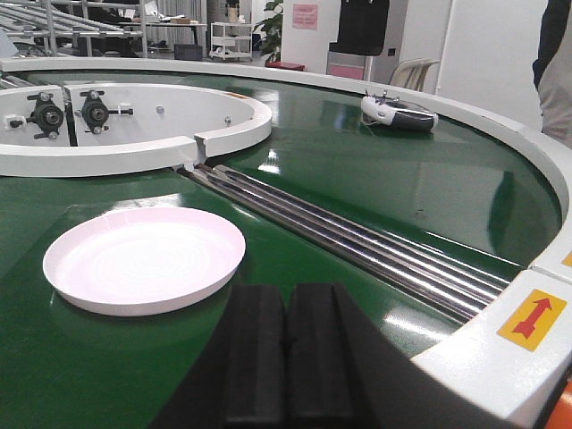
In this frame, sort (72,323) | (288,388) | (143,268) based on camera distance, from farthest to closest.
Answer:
(143,268) > (72,323) > (288,388)

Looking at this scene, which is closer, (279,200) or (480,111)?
(279,200)

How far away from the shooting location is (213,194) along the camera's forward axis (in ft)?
1.989

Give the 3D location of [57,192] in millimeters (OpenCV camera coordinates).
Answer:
(-295, -10, 578)

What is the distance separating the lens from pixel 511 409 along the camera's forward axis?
0.860 feet

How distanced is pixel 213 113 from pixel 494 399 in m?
0.956

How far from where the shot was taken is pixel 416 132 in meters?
0.982

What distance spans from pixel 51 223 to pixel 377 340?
0.498 m

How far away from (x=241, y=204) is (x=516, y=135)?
615 mm

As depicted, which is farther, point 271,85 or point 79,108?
point 271,85

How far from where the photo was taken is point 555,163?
0.695 m

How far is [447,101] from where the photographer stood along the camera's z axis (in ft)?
3.910

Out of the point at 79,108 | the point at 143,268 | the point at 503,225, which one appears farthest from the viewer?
the point at 79,108

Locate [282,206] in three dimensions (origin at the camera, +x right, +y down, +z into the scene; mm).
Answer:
(-3, 8, 589)

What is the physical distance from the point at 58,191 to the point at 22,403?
349 millimetres

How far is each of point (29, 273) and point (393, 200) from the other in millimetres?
448

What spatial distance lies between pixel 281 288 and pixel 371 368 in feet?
1.140

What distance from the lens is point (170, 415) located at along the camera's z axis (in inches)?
2.84

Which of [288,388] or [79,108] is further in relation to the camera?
[79,108]

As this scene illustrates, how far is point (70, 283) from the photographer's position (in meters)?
0.391

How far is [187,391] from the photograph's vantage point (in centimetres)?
7.8

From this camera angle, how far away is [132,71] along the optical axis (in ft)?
5.126

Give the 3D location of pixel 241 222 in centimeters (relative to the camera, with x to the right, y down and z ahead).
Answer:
(-5.3, 2.8, 53.7)
